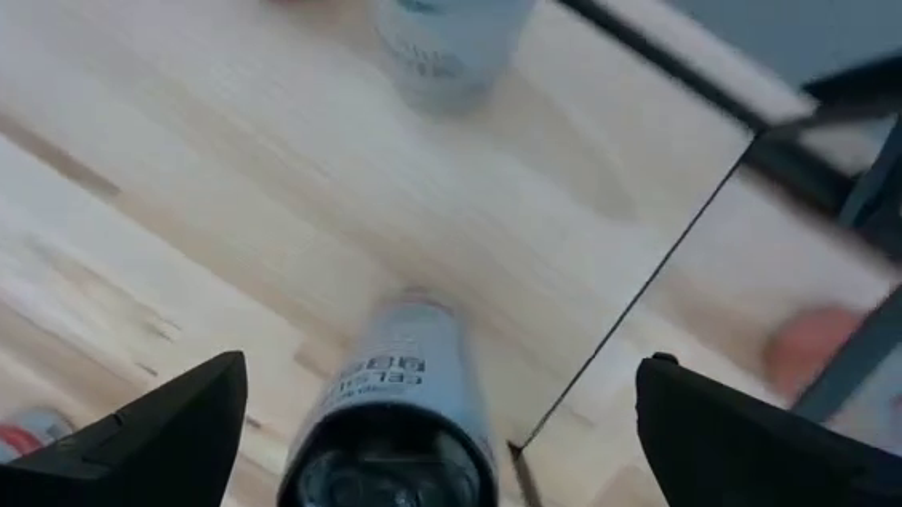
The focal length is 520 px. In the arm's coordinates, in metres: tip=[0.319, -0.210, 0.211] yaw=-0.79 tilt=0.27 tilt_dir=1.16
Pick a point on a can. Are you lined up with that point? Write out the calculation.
Can: at (389, 464)
Spot straight below the gripper: (450, 293)
Error right in the picture ≈ -0.014 m
Error up in the picture ≈ -0.024 m
Picture right, in the arm's axes = (cos(yaw), sin(yaw)) = (cos(-0.79), sin(-0.79)) = (0.704, -0.710)
Picture up, in the arm's axes = (-sin(yaw), cos(yaw)) = (0.710, 0.704)
Move = error right × picture right + error up × picture up = -0.014 × (0.704, -0.710) + (-0.024) × (0.710, 0.704) = (-0.027, -0.007) m
Goal = tip + move = (0.319, -0.210) + (-0.027, -0.007) = (0.292, -0.217) m
Length of the move = √((-0.027)² + (-0.007)²) = 0.028 m
Lined up (within 0.02 m)? 0.028 ≥ 0.02, so no
